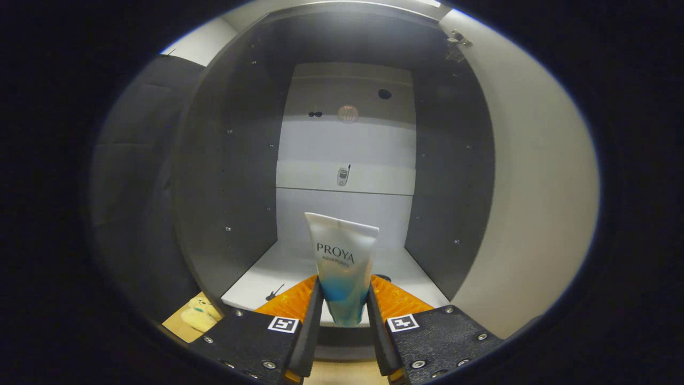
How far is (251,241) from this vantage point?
29.6 centimetres

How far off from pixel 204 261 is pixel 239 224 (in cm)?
10.7

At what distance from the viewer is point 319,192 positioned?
41.7 cm

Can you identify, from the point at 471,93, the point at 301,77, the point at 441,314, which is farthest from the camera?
the point at 301,77

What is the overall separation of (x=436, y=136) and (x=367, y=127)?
0.572ft

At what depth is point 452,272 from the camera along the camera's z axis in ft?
0.691

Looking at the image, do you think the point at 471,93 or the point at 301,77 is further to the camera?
the point at 301,77

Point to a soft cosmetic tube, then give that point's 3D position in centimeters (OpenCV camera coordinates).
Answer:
(342, 262), at (-0.3, 4.3, 9.8)

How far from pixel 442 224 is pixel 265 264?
1.154 feet

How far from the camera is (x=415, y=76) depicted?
35.4cm

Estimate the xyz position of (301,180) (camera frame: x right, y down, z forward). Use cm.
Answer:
(-11.0, -5.3, 41.1)

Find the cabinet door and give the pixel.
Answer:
(529,203)

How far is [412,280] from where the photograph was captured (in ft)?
0.926

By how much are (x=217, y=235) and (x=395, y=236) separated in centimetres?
39.8

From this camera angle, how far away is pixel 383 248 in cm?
43.7

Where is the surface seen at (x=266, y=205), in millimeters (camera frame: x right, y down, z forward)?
(-181, 14, 367)

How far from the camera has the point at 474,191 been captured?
0.189 metres

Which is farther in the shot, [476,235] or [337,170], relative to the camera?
[337,170]

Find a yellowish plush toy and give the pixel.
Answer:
(198, 315)

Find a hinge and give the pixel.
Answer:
(458, 39)

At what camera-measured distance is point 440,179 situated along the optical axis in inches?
11.52

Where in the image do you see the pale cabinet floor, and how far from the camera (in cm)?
(278, 270), 29.6 cm
